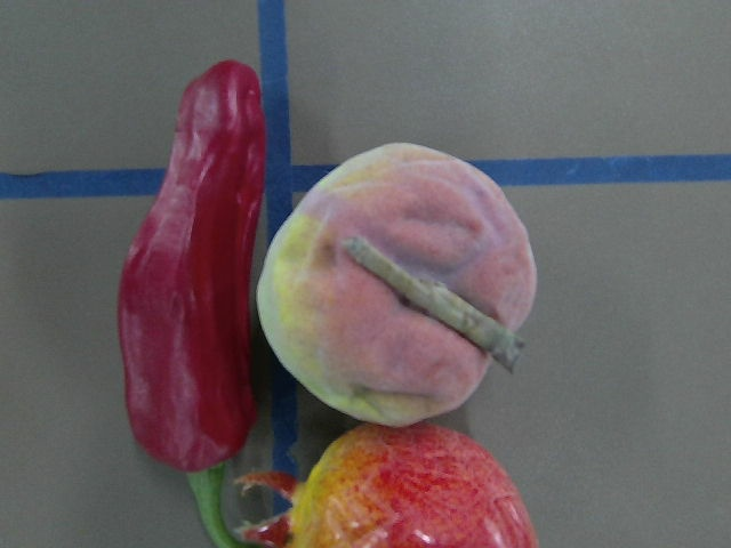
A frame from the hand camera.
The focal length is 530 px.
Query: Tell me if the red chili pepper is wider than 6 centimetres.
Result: Nope
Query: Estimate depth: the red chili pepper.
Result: 16.2 centimetres
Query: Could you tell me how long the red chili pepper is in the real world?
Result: 12.8 centimetres
